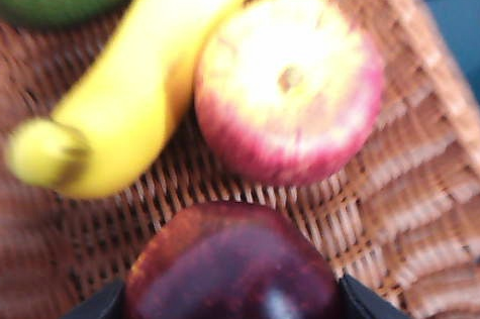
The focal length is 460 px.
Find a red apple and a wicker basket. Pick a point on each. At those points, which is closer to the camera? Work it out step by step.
Red apple: pixel (290, 78), depth ~ 15.7 cm
Wicker basket: pixel (426, 215), depth ~ 18.6 cm
Compare the depths: 15.7 < 18.6
Closer to the camera: red apple
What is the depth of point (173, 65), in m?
0.173
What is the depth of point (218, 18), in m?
0.180
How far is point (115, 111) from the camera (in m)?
0.153
